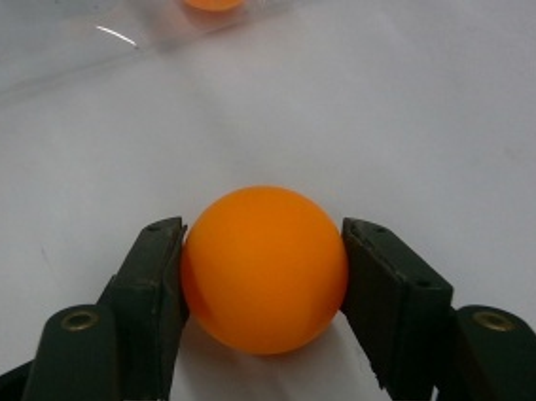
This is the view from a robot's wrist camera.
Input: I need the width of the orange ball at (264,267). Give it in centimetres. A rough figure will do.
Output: Somewhere near 3 centimetres.
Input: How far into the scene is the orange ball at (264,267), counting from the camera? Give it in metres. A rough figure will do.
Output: I'd say 0.07 metres.
